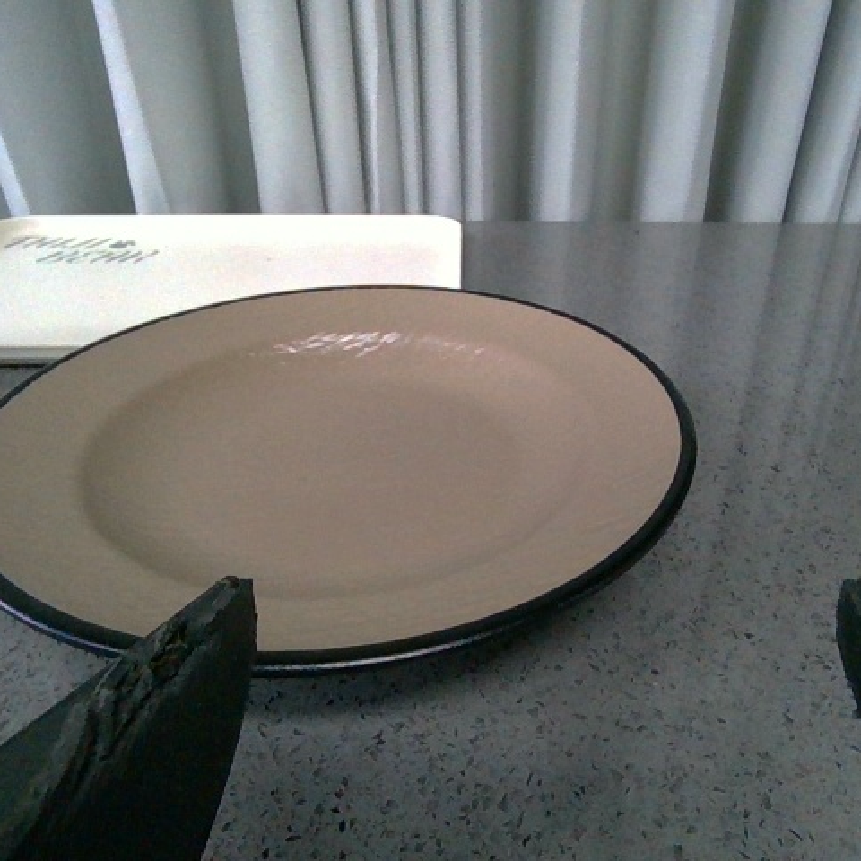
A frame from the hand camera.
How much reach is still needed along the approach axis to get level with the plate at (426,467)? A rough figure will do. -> 0.15 metres along the approach axis.
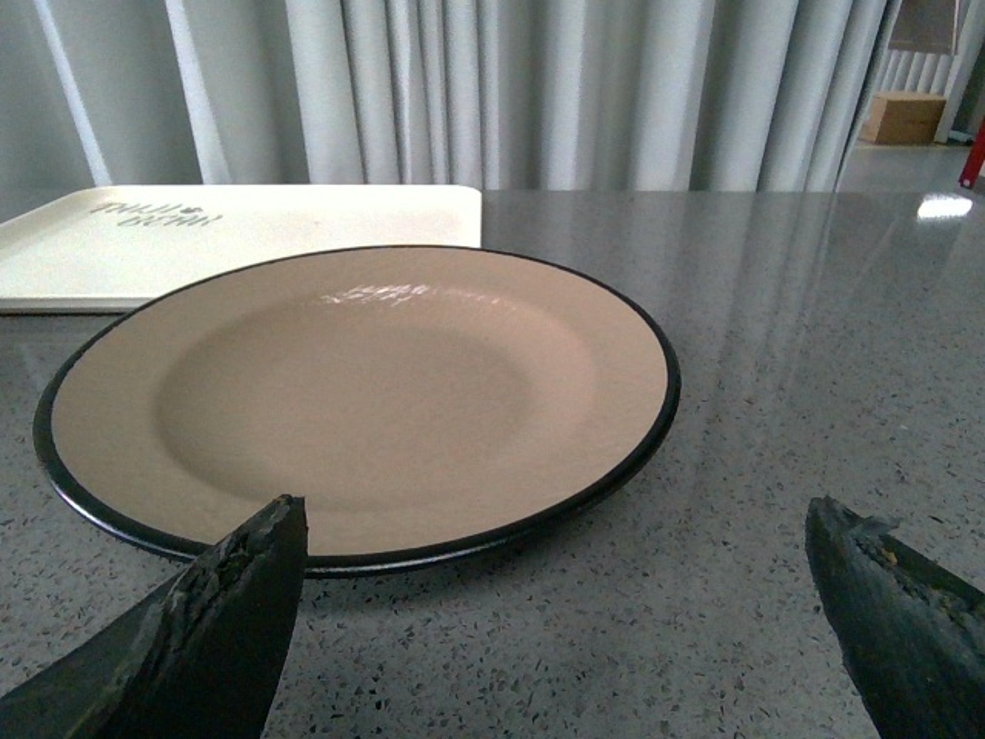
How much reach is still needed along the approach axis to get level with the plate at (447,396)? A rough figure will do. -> 0.15 metres along the approach axis.
